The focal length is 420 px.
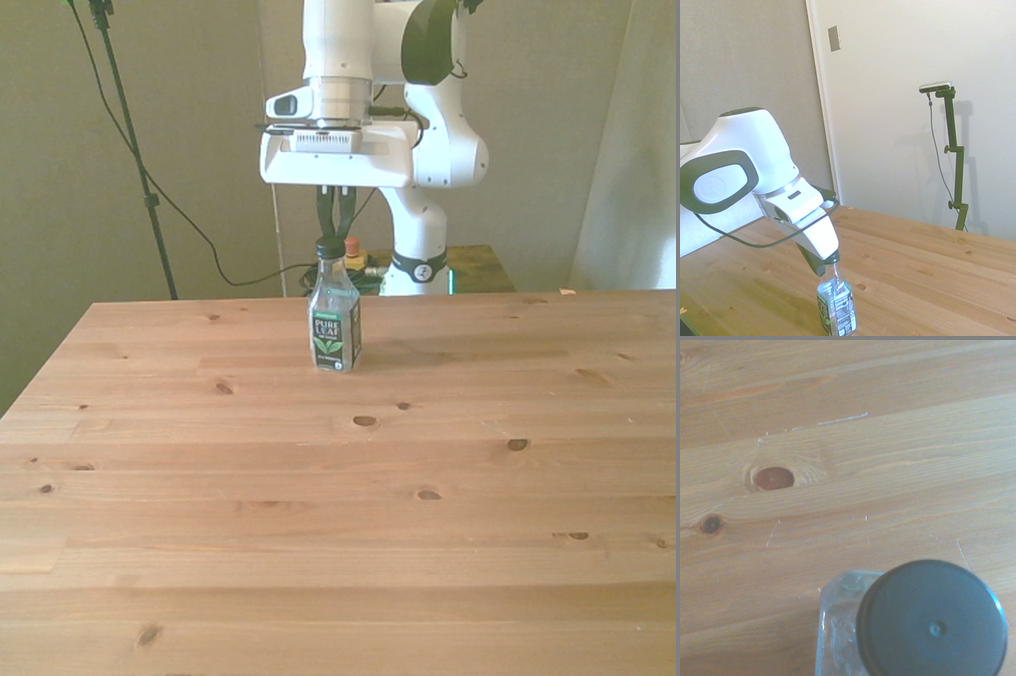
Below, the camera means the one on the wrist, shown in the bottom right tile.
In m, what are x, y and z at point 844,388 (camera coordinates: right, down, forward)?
(-0.003, -0.100, 0.357)

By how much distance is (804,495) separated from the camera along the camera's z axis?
0.327 meters

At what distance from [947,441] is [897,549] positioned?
10.1cm

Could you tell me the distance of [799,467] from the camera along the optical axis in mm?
334

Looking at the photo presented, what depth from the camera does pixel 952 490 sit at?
1.101ft

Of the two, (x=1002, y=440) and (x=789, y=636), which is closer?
(x=789, y=636)

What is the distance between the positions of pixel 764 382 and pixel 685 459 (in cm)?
9.2

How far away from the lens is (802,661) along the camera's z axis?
29.0 cm

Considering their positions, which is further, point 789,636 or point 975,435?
point 975,435

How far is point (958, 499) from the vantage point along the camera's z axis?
334 millimetres

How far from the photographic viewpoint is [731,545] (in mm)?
311

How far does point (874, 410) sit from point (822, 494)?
85 millimetres

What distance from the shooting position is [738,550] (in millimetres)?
311

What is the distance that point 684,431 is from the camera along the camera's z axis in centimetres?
33.5

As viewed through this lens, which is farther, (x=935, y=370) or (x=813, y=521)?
(x=935, y=370)

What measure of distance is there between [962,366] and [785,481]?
0.182m

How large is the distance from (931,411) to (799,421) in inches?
4.31

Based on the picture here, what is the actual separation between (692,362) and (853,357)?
136 mm

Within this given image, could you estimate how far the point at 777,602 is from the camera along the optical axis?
0.301 m

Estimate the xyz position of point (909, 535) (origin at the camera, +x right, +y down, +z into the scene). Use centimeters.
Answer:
(4.7, 2.1, 32.2)

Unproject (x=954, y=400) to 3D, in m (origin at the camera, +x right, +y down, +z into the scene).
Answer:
(0.089, -0.090, 0.361)
